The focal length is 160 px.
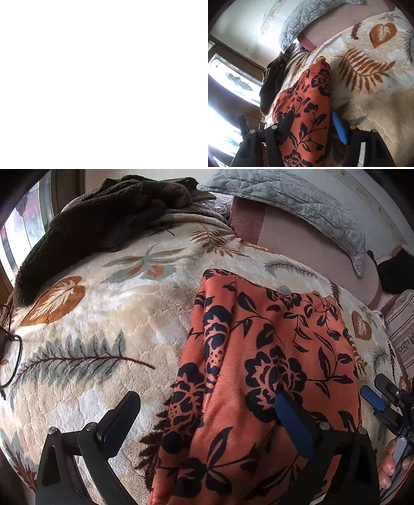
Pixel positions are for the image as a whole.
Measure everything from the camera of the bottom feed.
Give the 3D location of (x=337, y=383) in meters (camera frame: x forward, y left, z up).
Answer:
(0.128, -0.144, -0.041)

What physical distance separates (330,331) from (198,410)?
0.662 feet

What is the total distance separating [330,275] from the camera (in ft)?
1.336

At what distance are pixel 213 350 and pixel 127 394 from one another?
0.069m

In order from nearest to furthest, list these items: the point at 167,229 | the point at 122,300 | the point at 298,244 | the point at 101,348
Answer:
1. the point at 101,348
2. the point at 122,300
3. the point at 167,229
4. the point at 298,244

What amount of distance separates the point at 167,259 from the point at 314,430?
297 mm

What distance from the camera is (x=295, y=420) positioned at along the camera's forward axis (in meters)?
0.076

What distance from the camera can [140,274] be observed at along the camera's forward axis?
0.707ft

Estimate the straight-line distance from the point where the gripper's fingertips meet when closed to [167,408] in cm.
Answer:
4.0

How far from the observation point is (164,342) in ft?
0.514

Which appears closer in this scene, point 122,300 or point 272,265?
point 122,300

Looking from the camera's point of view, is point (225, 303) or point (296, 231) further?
point (296, 231)

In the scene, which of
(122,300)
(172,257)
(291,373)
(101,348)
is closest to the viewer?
(291,373)

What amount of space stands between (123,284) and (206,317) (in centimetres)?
15.7

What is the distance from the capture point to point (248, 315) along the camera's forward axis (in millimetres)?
130

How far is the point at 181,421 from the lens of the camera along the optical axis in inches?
4.06

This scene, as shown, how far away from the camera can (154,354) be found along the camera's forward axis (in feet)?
0.495

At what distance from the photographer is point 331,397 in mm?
118

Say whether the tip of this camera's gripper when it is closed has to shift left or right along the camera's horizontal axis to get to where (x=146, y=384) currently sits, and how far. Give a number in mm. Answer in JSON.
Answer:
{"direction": "left", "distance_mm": 55}

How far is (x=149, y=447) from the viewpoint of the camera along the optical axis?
0.361 ft

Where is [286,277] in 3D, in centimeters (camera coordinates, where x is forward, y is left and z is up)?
(30.4, -18.4, 15.8)

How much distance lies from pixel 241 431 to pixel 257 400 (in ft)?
0.079

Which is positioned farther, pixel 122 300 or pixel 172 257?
pixel 172 257

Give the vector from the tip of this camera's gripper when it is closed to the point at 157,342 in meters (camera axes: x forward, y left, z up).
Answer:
(0.026, 0.049, 0.040)

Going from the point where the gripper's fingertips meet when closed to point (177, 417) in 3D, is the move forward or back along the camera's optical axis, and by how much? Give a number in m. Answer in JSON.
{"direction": "back", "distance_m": 0.027}

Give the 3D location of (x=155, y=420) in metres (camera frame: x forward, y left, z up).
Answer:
(0.123, 0.045, -0.065)

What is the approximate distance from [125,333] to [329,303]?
11.49 inches
